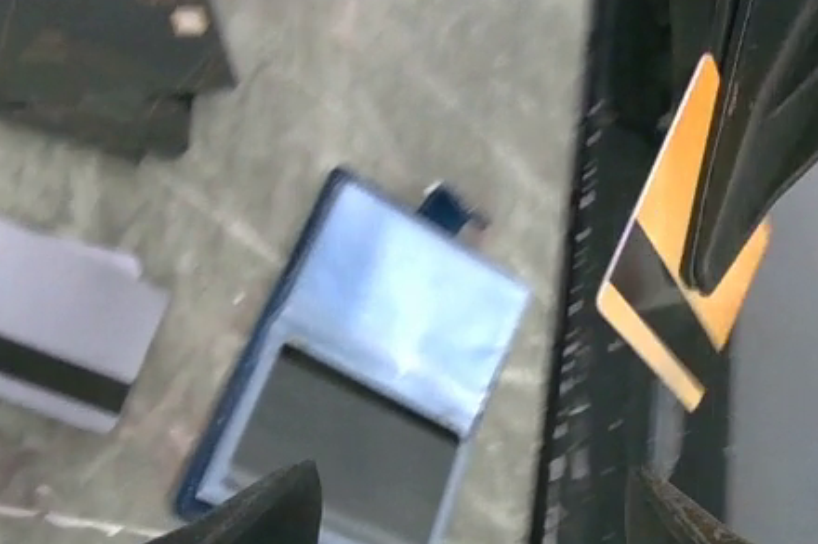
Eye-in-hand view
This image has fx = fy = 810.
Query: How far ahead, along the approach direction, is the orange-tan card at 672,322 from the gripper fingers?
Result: 4.1 centimeters
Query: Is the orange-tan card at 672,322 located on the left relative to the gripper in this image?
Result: No
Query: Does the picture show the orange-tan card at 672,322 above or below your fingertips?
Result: Above
